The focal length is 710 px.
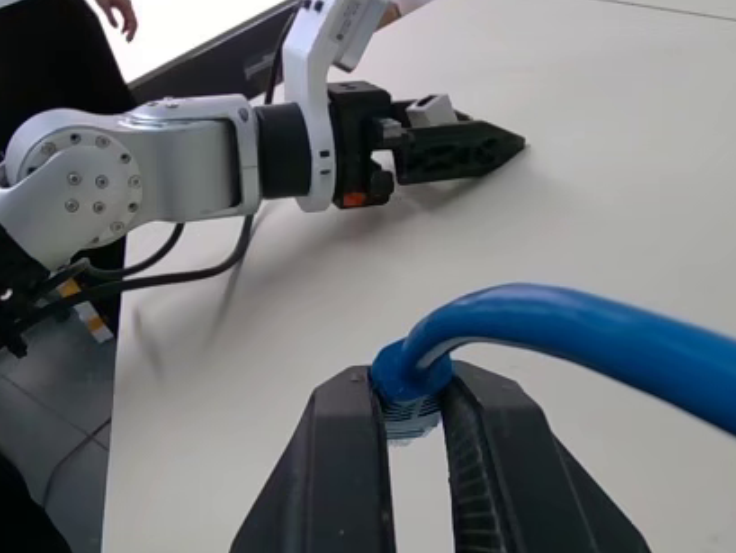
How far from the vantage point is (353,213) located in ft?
1.35

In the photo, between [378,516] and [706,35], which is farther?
[706,35]

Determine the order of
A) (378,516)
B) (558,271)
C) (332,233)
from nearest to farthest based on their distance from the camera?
(378,516), (558,271), (332,233)

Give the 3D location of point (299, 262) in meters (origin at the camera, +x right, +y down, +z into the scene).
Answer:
(-0.037, -0.007, 0.390)

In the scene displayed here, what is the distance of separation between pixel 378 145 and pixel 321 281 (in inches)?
2.89

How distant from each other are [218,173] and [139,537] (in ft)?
0.56

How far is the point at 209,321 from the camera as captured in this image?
37.4 cm

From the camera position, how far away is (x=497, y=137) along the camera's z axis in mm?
372

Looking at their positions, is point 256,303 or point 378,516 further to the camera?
point 256,303

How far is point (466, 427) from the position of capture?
0.08 meters

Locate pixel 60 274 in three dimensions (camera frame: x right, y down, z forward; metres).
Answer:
(-0.146, -0.001, 0.331)

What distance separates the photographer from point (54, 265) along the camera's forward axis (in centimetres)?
32.3

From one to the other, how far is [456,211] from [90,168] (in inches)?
6.94

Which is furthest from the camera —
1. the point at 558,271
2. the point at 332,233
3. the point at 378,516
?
the point at 332,233

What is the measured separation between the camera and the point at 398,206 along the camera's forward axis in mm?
397

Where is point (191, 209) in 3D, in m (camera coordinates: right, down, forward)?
(-0.086, -0.032, 0.348)

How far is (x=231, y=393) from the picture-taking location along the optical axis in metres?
0.31

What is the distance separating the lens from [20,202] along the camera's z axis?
30.3 cm

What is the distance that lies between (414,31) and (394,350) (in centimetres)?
62.1

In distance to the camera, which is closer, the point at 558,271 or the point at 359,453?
the point at 359,453

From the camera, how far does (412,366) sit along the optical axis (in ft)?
0.28

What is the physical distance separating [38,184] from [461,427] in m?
0.27
